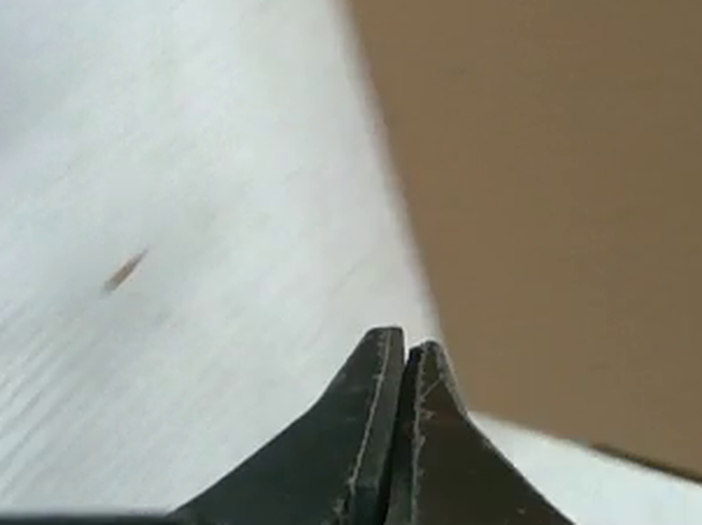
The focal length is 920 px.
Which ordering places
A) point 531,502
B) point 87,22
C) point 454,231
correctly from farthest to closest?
point 454,231 → point 87,22 → point 531,502

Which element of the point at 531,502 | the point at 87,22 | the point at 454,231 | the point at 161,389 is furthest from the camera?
the point at 454,231

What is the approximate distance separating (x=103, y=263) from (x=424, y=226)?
0.340 ft

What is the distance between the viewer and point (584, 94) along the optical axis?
0.734ft

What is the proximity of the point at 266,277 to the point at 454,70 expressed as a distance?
8.3 centimetres

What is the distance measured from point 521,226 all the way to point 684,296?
5.4cm

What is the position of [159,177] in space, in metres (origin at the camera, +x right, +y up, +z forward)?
(-0.052, 0.023, 0.257)

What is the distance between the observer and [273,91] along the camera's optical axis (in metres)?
0.277

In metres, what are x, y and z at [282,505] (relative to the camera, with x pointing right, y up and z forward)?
(-0.006, -0.021, 0.082)

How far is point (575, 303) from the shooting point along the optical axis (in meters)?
0.259

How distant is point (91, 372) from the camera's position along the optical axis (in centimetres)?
24.9

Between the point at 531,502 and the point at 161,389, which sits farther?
the point at 161,389

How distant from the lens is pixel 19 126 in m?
0.233

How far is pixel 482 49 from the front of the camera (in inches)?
9.65

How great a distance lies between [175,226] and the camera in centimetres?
26.1

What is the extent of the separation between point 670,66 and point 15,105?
0.518 feet

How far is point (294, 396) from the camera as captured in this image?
0.290 m

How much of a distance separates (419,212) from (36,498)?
0.461 feet

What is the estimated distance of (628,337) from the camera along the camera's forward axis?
0.249 meters

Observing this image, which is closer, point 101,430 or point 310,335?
point 101,430

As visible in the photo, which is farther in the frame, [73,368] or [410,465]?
[73,368]

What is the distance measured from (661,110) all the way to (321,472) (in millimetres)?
151

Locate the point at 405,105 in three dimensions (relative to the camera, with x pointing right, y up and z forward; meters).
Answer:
(0.017, 0.048, 0.281)
